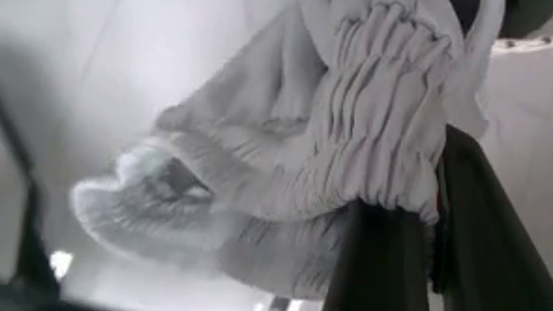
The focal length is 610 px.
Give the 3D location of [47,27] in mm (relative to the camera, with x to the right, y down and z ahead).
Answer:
(-333, -190, 954)

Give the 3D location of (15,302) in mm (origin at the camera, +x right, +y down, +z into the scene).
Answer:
(-181, 104, 457)

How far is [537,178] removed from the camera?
3.778 feet

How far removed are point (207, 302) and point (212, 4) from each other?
19.09 inches

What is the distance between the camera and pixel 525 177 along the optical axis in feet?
3.760

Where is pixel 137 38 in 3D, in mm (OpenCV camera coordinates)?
(-210, -182, 983)

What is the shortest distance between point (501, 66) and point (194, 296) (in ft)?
2.287

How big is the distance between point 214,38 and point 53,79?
0.814 ft

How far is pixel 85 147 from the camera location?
96.8cm

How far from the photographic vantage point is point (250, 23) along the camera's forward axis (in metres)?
1.019

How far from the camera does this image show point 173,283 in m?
1.000

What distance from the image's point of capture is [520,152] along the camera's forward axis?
1.141 meters

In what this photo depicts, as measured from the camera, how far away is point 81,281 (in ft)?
3.177

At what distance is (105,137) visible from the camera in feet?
3.198

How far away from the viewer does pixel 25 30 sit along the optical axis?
0.948 meters
